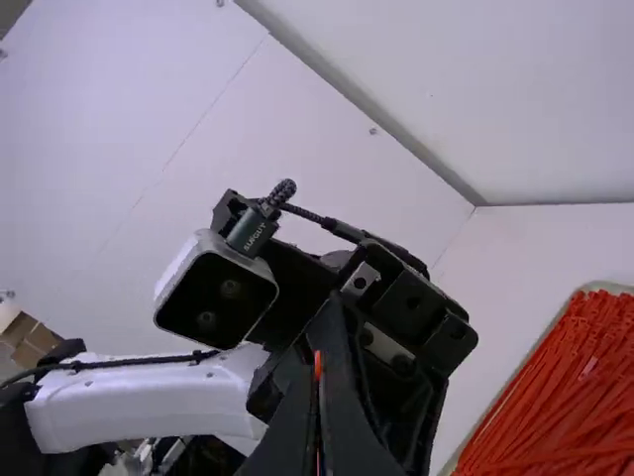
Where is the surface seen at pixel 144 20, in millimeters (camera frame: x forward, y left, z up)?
(780, 353, 450)

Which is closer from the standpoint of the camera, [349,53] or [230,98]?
[349,53]

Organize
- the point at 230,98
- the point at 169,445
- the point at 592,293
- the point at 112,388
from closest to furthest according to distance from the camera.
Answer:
the point at 112,388
the point at 592,293
the point at 230,98
the point at 169,445

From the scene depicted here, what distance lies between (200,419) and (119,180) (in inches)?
25.82

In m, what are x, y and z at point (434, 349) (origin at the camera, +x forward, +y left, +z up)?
(0.173, -0.052, -0.048)

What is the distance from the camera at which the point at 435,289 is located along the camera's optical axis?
183 mm

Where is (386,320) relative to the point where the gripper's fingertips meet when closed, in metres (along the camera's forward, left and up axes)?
(0.082, -0.030, -0.001)

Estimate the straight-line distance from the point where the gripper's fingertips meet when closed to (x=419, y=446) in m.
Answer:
0.060

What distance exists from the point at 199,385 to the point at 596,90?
52.4cm

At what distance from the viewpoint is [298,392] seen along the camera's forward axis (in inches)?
3.01

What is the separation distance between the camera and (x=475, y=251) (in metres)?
0.789

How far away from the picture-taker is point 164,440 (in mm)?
1721

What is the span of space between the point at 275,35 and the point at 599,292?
0.754 metres

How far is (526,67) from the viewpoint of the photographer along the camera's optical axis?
0.492 metres

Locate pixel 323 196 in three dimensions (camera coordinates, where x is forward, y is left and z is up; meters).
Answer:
(0.856, -0.011, 0.100)

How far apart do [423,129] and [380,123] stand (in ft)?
0.326

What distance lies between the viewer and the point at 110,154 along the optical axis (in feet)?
2.580

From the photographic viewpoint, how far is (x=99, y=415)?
0.915 ft

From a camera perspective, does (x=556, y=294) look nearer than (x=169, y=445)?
Yes

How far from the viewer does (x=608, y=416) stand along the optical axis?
361 millimetres

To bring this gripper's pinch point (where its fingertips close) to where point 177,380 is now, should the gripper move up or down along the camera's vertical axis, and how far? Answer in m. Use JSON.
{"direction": "down", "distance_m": 0.064}

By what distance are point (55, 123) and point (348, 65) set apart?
1.980 feet

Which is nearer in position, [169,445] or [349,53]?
[349,53]

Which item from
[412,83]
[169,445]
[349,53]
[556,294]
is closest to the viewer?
[556,294]

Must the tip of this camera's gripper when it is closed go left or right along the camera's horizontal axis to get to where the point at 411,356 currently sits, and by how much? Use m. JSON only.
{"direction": "right", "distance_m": 0.039}

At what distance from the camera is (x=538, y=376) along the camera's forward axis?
0.461 meters

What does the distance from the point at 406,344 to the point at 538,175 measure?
2.042 ft
